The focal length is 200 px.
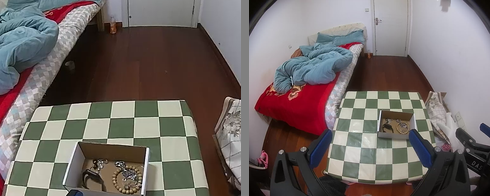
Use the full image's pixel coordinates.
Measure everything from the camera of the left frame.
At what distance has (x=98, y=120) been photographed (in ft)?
2.057

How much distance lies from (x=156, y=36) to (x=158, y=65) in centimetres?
64.3

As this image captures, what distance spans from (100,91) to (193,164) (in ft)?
3.591

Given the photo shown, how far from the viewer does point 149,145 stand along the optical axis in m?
0.528

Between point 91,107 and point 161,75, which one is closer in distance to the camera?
point 91,107

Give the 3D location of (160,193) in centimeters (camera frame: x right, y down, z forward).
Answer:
(8.8, 22.5, 41.8)

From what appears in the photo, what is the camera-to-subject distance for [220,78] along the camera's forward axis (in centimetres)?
148.7

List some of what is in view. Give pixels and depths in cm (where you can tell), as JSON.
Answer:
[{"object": "dark watch", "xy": [91, 177], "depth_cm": 47.4}, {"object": "wooden bead bracelet", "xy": [116, 179]}, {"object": "shallow cardboard box", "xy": [73, 166], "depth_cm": 44.8}]

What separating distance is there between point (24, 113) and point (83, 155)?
0.372m

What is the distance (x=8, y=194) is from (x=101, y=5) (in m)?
1.959

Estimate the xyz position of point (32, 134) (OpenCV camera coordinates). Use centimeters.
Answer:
(-30.4, 10.7, 61.7)

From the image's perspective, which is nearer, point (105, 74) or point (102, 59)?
point (105, 74)

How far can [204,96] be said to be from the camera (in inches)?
52.65

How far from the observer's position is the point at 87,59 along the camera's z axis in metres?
1.893

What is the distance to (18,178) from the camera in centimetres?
49.6

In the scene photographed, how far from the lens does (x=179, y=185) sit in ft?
1.400

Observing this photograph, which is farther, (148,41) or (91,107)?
(148,41)

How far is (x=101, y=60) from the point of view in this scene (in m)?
1.841
